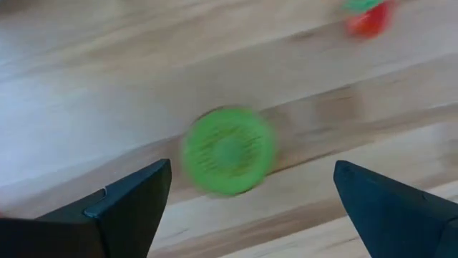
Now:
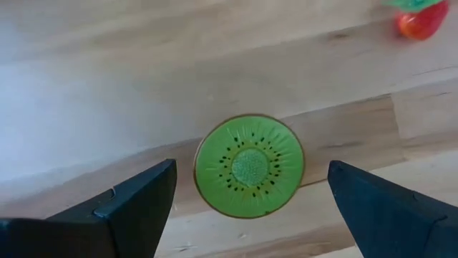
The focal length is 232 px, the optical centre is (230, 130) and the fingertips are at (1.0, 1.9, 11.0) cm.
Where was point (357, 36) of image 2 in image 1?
[320, 35]
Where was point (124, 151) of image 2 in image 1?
[121, 148]
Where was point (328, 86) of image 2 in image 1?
[299, 80]
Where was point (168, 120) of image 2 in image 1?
[159, 118]
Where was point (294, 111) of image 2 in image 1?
[272, 103]
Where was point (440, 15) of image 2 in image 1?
[384, 13]
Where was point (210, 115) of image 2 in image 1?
[197, 112]
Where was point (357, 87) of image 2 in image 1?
[322, 80]
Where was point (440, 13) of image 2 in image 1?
[384, 12]
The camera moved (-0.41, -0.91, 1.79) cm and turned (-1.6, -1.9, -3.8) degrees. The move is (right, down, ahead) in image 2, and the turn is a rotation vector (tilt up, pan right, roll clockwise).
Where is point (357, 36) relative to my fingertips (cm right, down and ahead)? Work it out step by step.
In image 1: (320, 35)
Lens distortion: small
Without the rotation = (320, 35) rotated by (1.6, 1.9, 3.8) degrees = (337, 33)
Parallax in x = 337 − 357 = -20 px
Pixels from centre = 337 − 230 = 107 px
Depth = (focal length × move right − pixels from centre × move ahead) / parallax = (232 × (-0.41) − 107 × 1.79) / (-20) = (-95.12 − 191.53) / (-20) = -286.65 / (-20) = 14.3 cm
Right of the camera = (x − centre x) × depth / focal length = (357 − 230) × 14.3 / 232 = 7.8 cm
Down from the camera = (y − centre y) × depth / focal length = (36 − 130) × 14.3 / 232 = -5.8 cm
From the fingertips = (right, down, depth) − fingertips = (7.8, -5.8, 14.3) − (1.0, 1.9, 11.0) = (6.8, -7.7, 3.3) cm
Would closing now pinch that exact spot? no
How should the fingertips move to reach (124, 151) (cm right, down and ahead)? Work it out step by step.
In image 1: (121, 148)
Lens distortion: small
Without the rotation = (121, 148) rotated by (1.6, 1.9, 3.8) degrees = (130, 134)
Parallax in y = 134 − 151 = -17 px
Pixels from centre = 134 − 130 = 4 px
Depth = (focal length × move down − pixels from centre × move ahead) / parallax = (232 × (-0.91) − 4 × 1.79) / (-17) = (-211.12 − 7.16) / (-17) = -218.28 / (-17) = 12.8 cm
Right of the camera = (x − centre x) × depth / focal length = (124 − 230) × 12.8 / 232 = -5.8 cm
Down from the camera = (y − centre y) × depth / focal length = (151 − 130) × 12.8 / 232 = 1.2 cm
From the fingertips = (right, down, depth) − fingertips = (-5.8, 1.2, 12.8) − (1.0, 1.9, 11.0) = (-6.8, -0.7, 1.8) cm
Would closing now pinch that exact spot? no
